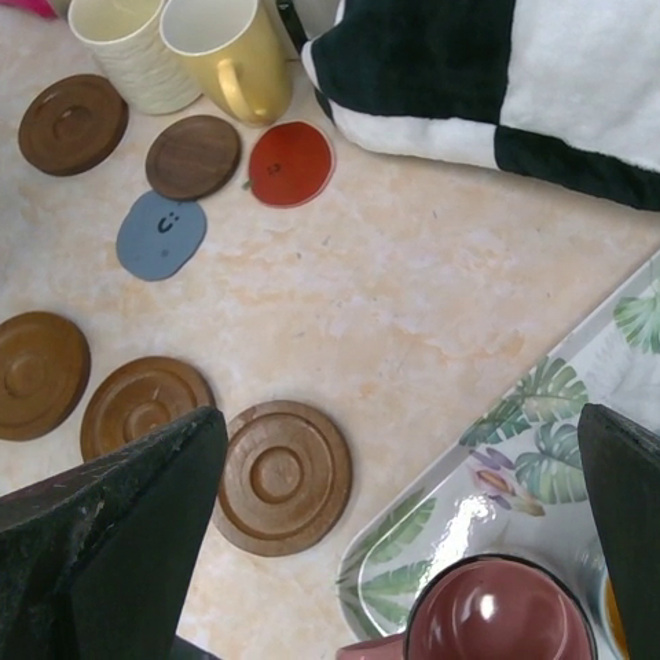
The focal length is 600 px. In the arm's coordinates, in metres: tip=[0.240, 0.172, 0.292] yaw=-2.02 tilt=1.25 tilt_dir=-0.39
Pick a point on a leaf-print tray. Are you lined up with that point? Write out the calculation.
Leaf-print tray: at (499, 494)
Where the gripper would land if lowered straight down: (475, 511)
Error right in the picture ≈ 0.017 m
Error up in the picture ≈ 0.011 m
Picture right, in the arm's axes = (cos(yaw), sin(yaw)) = (cos(-2.02), sin(-2.02)) = (-0.434, -0.901)
Picture up, in the arm's axes = (-sin(yaw), cos(yaw)) = (0.901, -0.434)
Move = error right * picture right + error up * picture up = 0.017 * (-0.434, -0.901) + 0.011 * (0.901, -0.434) = (0.003, -0.020) m
New position = tip + move = (0.240, 0.172) + (0.003, -0.020) = (0.243, 0.152) m
Length of the move = sqrt(0.003^2 + (-0.020)^2) = 0.02022 m
Lined up (within 0.02 m)? 0.02022 >= 0.02, so no
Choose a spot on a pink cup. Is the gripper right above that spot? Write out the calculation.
Pink cup: at (495, 608)
Where the gripper would land if lowered straight down: (475, 511)
Error right in the picture ≈ 0.016 m
Error up in the picture ≈ -0.053 m
Picture right, in the arm's axes = (cos(yaw), sin(yaw)) = (cos(-2.02), sin(-2.02)) = (-0.434, -0.901)
Picture up, in the arm's axes = (-sin(yaw), cos(yaw)) = (0.901, -0.434)
Move = error right * picture right + error up * picture up = 0.016 * (-0.434, -0.901) + (-0.053) * (0.901, -0.434) = (-0.055, 0.009) m
New position = tip + move = (0.240, 0.172) + (-0.055, 0.009) = (0.185, 0.181) m
Length of the move = sqrt((-0.055)^2 + 0.009^2) = 0.056 m
Lined up (within 0.02 m)? 0.056 >= 0.02, so no
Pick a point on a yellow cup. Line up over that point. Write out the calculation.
Yellow cup: at (220, 35)
Where the gripper would land if lowered straight down: (475, 511)
Error right in the picture ≈ -0.184 m
Error up in the picture ≈ 0.360 m
Picture right, in the arm's axes = (cos(yaw), sin(yaw)) = (cos(-2.02), sin(-2.02)) = (-0.434, -0.901)
Picture up, in the arm's axes = (-sin(yaw), cos(yaw)) = (0.901, -0.434)
Move = error right * picture right + error up * picture up = -0.184 * (-0.434, -0.901) + 0.360 * (0.901, -0.434) = (0.404, 0.010) m
New position = tip + move = (0.240, 0.172) + (0.404, 0.010) = (0.644, 0.182) m
Length of the move = sqrt(0.404^2 + 0.010^2) = 0.404 m
Already lined up (within 0.02 m)? 0.404 >= 0.02, so no
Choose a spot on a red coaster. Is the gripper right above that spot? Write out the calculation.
Red coaster: at (293, 158)
Where the gripper would land if lowered straight down: (475, 511)
Error right in the picture ≈ -0.147 m
Error up in the picture ≈ 0.296 m
Picture right, in the arm's axes = (cos(yaw), sin(yaw)) = (cos(-2.02), sin(-2.02)) = (-0.434, -0.901)
Picture up, in the arm's axes = (-sin(yaw), cos(yaw)) = (0.901, -0.434)
Move = error right * picture right + error up * picture up = -0.147 * (-0.434, -0.901) + 0.296 * (0.901, -0.434) = (0.330, 0.004) m
New position = tip + move = (0.240, 0.172) + (0.330, 0.004) = (0.570, 0.176) m
Length of the move = sqrt(0.330^2 + 0.004^2) = 0.330 m
Lined up (within 0.02 m)? 0.330 >= 0.02, so no
